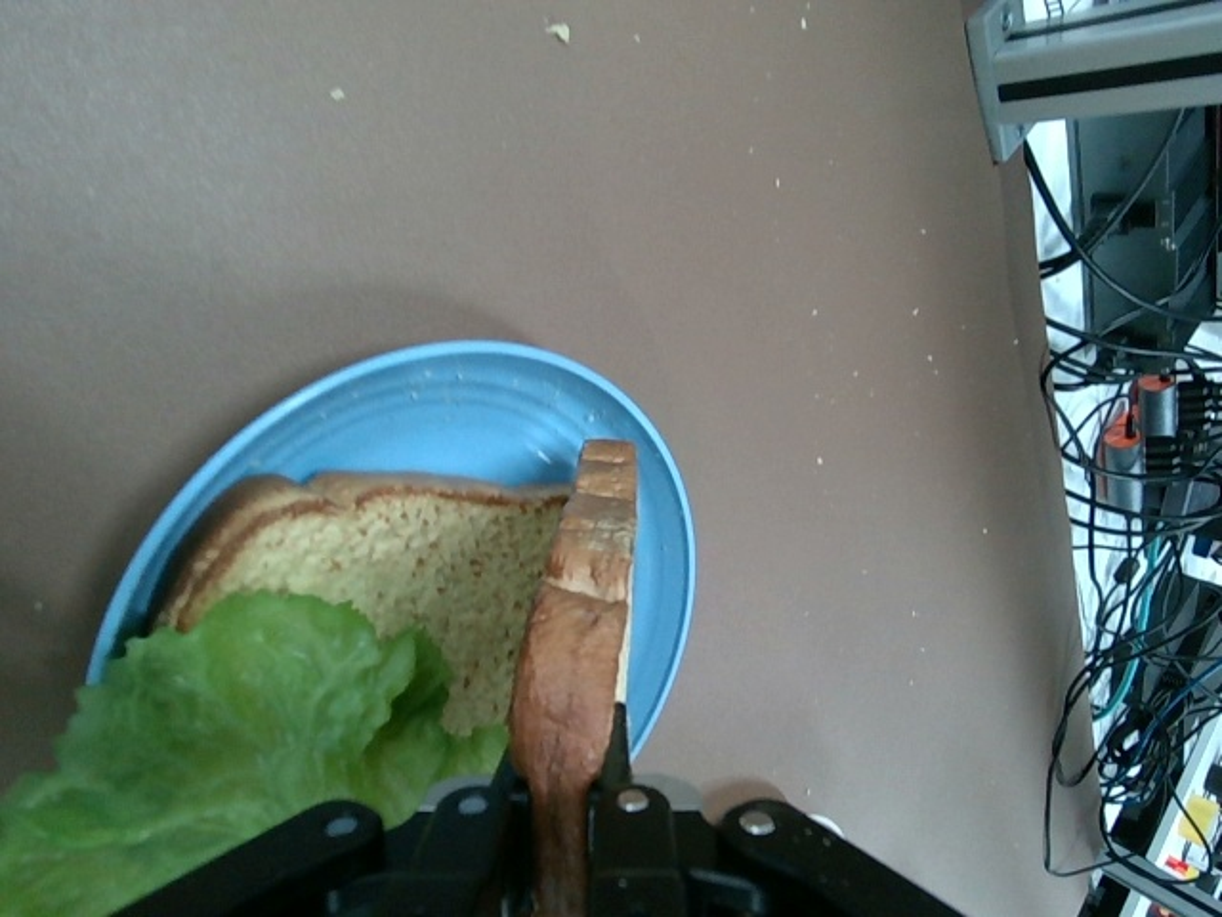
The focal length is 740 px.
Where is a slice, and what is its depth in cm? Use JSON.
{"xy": [569, 679], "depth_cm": 12.8}
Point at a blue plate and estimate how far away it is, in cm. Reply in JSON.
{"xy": [499, 411], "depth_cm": 23.4}
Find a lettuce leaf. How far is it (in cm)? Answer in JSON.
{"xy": [260, 715], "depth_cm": 16.2}
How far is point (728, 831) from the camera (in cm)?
10.9
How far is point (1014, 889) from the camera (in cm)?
82.0
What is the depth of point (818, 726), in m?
0.436
